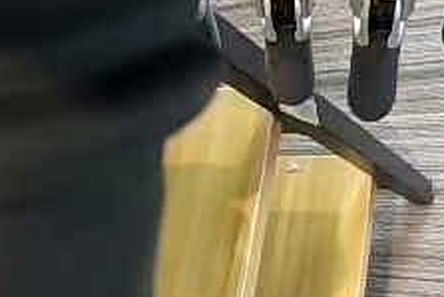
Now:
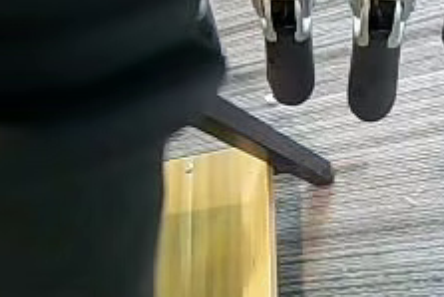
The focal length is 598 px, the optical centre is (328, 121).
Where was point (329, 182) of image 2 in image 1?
[427, 202]
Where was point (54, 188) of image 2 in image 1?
on the gripper
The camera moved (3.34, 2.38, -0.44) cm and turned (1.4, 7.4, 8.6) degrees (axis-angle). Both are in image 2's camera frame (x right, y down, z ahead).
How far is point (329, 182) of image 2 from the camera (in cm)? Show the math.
In image 1: (427, 202)
Lens distortion: small
Without the rotation = (427, 202) rotated by (-1.4, -7.4, -8.6) degrees = (361, 206)
Shift in x = 361 - 329 = 32 px
Pixels from centre = 361 - 328 = 33 px
Depth = (focal length * move right - pixels from centre * move ahead) / shift = (598 * 3.34 - 33 * (-0.44)) / 32 = (1997.32 - (-14.52)) / 32 = 2011.84 / 32 = 62.9 cm
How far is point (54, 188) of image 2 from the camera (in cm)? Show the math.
In image 1: it moves with the camera, so can't triangulate
Estimated depth ~ 4.9 cm
